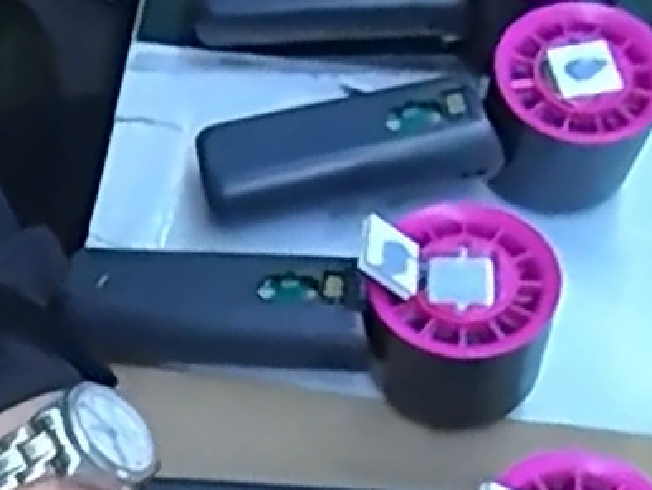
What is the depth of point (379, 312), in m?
0.362
